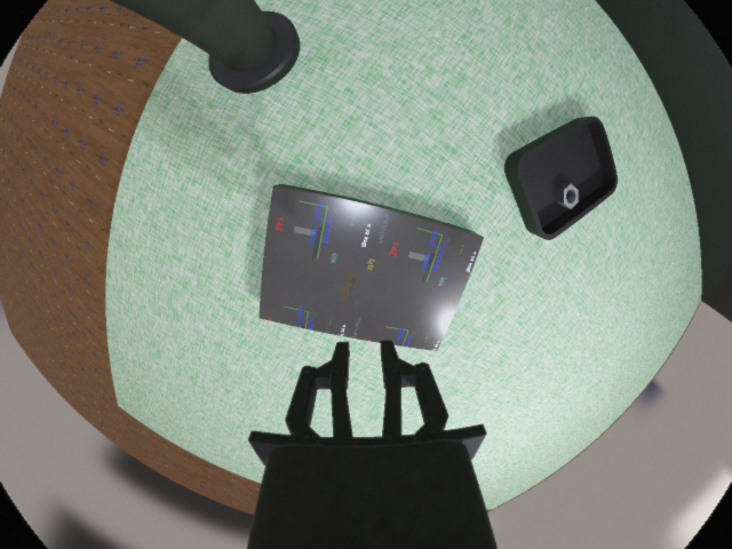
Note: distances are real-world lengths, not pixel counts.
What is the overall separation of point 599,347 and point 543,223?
32.3 centimetres

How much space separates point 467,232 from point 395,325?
0.381 ft

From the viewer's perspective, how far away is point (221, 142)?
8.19 inches

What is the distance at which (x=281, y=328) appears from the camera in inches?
11.42

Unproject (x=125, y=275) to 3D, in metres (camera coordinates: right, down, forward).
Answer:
(-0.336, 0.001, 0.255)

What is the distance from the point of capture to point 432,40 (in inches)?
6.93

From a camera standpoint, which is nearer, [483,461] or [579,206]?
[579,206]

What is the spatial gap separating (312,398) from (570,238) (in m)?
0.335

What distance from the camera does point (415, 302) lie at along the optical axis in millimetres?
253

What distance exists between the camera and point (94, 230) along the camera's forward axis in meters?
0.903

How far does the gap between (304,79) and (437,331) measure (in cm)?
28.6

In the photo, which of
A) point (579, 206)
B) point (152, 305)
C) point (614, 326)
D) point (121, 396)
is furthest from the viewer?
point (121, 396)

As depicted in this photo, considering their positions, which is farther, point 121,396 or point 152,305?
point 121,396

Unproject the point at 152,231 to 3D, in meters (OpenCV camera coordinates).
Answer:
(-0.255, -0.051, 0.237)

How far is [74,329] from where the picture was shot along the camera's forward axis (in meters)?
1.168

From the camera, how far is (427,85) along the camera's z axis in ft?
0.644

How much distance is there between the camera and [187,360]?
0.310 metres
